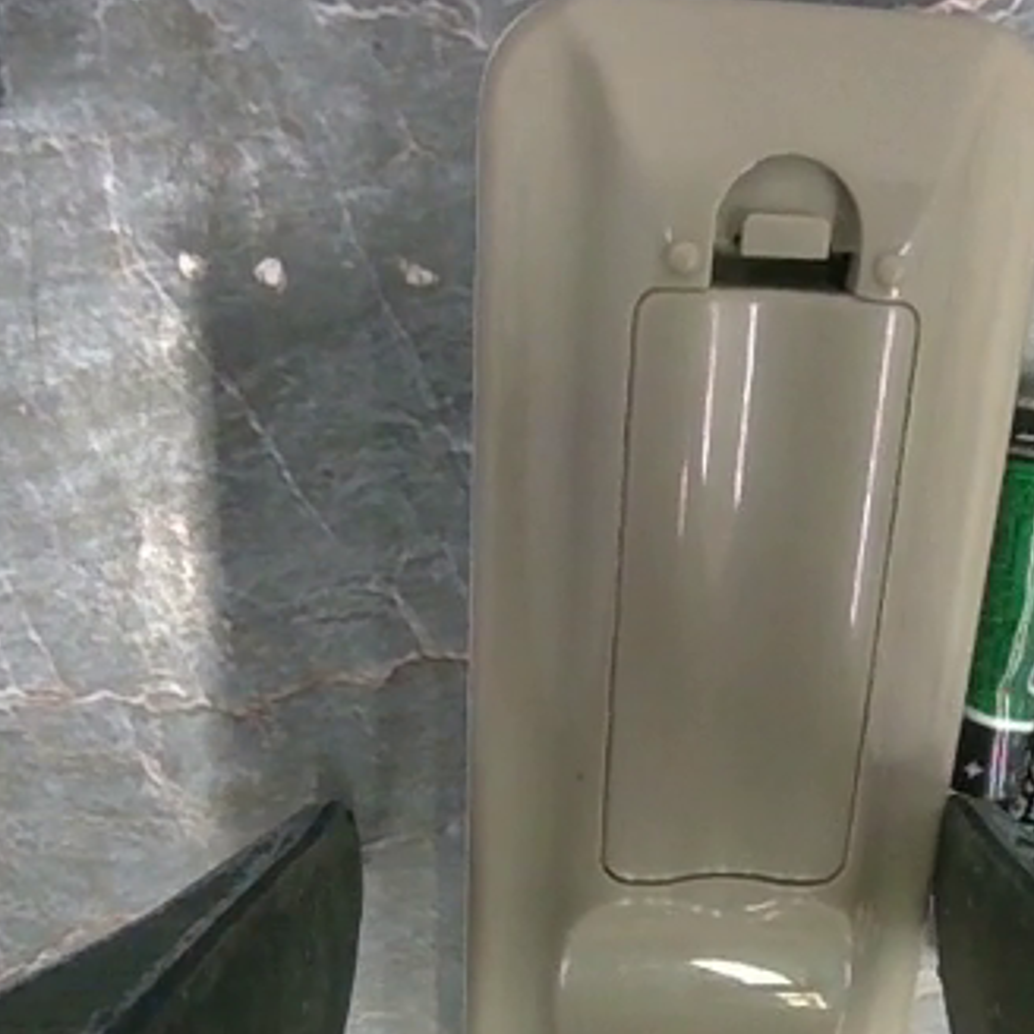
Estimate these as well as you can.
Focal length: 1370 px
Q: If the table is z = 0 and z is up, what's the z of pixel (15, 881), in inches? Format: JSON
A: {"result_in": 0.0}
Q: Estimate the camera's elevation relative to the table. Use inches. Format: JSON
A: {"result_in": 5.3}
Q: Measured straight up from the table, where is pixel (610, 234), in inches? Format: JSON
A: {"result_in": 0.8}
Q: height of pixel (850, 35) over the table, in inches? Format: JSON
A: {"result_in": 0.7}
